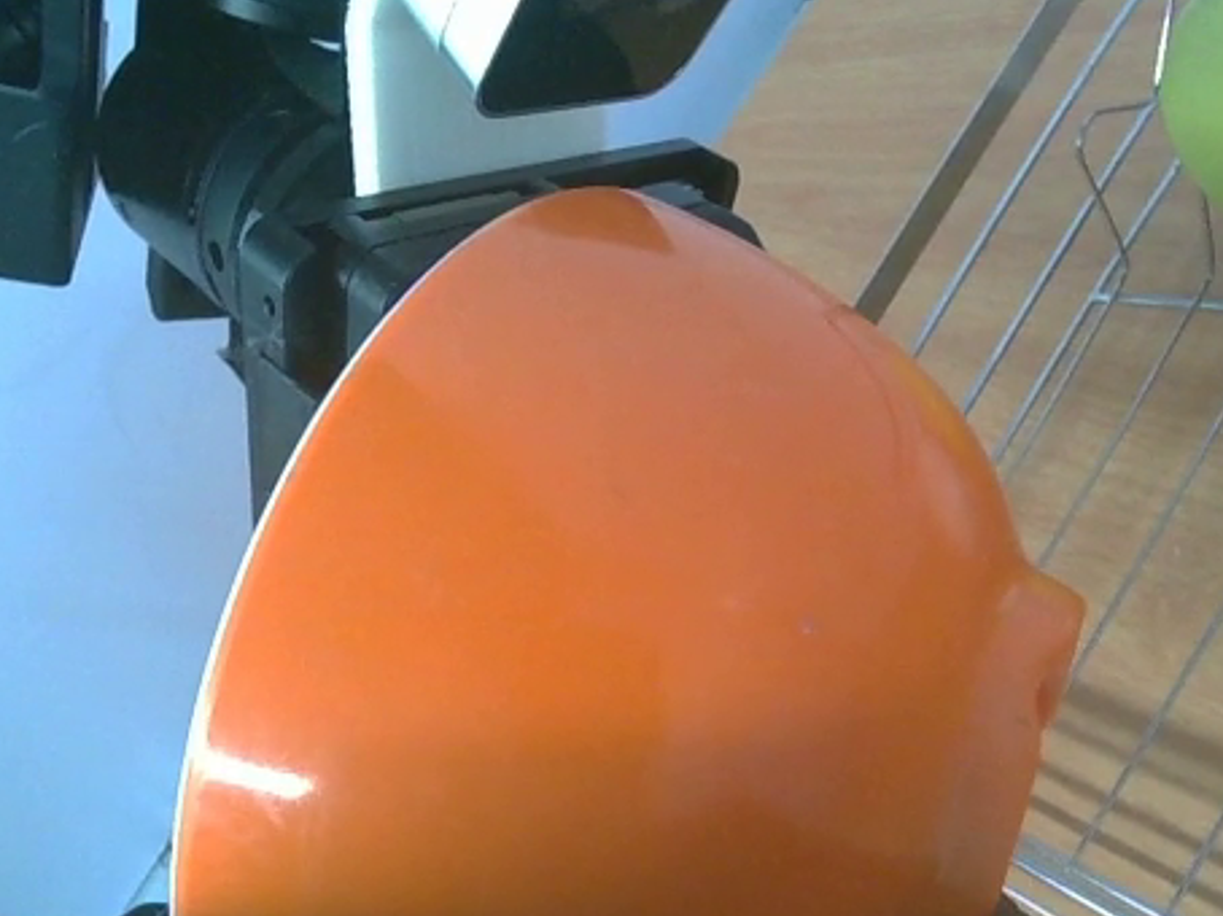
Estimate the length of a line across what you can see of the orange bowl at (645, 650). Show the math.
Real size ≈ 6.7 cm
Edge pixels: (228, 613), (1012, 849)
Size in pixels = √((1012 − 228)² + (849 − 613)²) = 819 px
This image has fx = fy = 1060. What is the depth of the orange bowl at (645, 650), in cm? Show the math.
Distance = focal length × real size / size in pixels = 1060 × 6.7 / 819 = 8.7 cm
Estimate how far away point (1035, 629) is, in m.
0.091
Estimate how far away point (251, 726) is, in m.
0.076
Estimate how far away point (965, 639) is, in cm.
8.7
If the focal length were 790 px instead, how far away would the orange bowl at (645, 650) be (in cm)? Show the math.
Distance = focal length × real size / size in pixels = 790 × 6.7 / 819 = 6.5 cm
